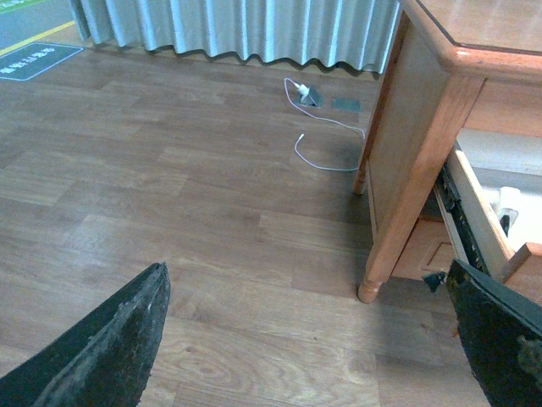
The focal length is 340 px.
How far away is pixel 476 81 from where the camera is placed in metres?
0.362

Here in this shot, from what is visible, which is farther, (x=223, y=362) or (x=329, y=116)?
(x=329, y=116)

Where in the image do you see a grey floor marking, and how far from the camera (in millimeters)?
(35, 60), 1587 millimeters

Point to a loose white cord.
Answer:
(320,166)

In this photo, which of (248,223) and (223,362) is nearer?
(223,362)

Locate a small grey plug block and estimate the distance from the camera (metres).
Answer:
(312, 94), 1.439 metres

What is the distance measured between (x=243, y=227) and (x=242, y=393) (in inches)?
15.49

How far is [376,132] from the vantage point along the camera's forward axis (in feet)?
2.643

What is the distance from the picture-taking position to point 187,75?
1.544m

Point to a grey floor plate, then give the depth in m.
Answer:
(344, 103), 1.407 m

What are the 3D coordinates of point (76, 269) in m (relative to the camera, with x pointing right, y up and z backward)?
(-0.425, -0.133, -0.734)

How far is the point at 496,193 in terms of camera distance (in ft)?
1.592

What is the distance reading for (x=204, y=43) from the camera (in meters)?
1.649

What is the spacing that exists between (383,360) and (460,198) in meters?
0.356

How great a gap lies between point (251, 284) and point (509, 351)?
66.8 cm

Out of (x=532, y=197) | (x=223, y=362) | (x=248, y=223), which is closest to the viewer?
(x=532, y=197)

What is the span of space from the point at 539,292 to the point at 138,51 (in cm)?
193.8

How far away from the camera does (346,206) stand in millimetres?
927

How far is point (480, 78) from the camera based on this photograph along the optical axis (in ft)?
1.173

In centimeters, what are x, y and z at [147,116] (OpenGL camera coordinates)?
(-45.4, 33.8, -124.3)

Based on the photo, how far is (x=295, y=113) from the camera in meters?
1.321
